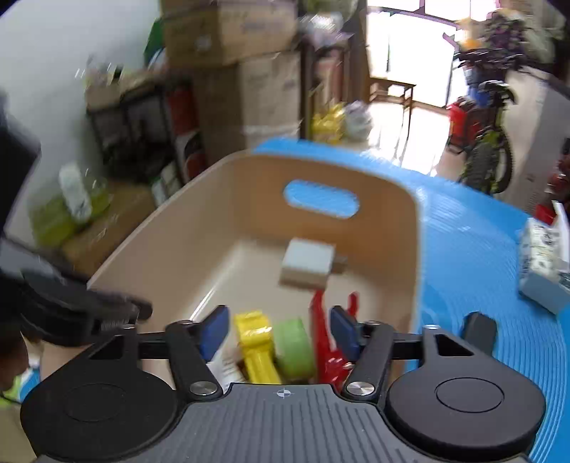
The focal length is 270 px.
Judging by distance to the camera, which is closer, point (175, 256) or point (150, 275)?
point (150, 275)

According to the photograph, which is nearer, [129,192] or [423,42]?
[129,192]

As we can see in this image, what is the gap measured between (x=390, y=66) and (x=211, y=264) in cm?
310.3

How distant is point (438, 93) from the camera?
87.23 inches

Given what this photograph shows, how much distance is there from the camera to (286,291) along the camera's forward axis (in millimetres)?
288

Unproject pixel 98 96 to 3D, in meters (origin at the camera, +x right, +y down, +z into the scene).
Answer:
(-0.680, -0.567, 0.674)

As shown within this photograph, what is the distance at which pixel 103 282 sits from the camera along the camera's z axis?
165 mm

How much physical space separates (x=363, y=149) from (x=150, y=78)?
1297 mm

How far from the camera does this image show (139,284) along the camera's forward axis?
0.660 ft

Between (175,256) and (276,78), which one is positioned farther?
(276,78)

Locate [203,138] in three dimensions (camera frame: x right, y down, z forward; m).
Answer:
(-0.336, -0.472, 1.015)

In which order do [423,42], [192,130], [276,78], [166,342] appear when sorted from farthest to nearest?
1. [423,42]
2. [192,130]
3. [276,78]
4. [166,342]

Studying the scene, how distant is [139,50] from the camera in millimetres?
888

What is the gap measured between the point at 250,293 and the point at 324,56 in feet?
4.94

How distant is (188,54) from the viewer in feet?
2.15

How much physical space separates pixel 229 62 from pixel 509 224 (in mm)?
845

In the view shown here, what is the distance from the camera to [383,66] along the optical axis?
2.27 m

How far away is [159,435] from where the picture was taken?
0.129 ft

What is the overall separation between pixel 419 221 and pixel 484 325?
16.1 centimetres

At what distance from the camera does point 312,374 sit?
0.18 metres

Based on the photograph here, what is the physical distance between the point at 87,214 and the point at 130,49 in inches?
34.05

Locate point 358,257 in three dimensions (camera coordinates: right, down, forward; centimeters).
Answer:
(8.5, 0.7, 29.1)

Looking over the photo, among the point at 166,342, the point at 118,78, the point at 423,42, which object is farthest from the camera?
the point at 423,42
